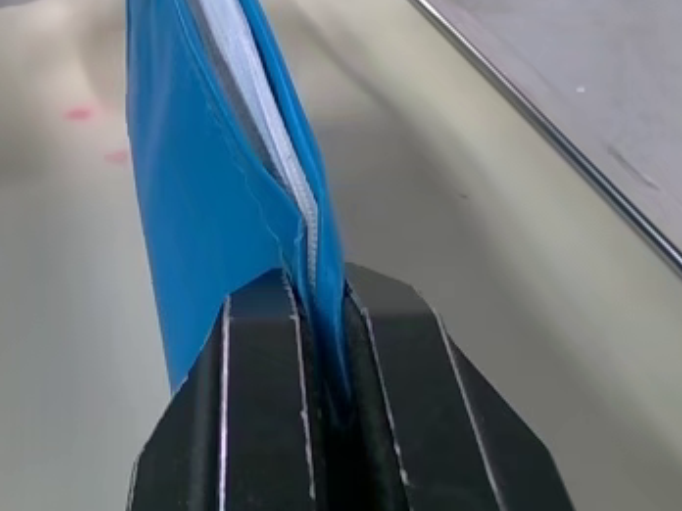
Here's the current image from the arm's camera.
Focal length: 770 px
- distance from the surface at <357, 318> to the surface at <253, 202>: 3.1 cm
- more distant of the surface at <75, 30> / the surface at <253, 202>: The surface at <75, 30>
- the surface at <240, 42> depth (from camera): 12.0 cm
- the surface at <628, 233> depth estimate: 20.0 cm
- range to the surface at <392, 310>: 7.8 cm
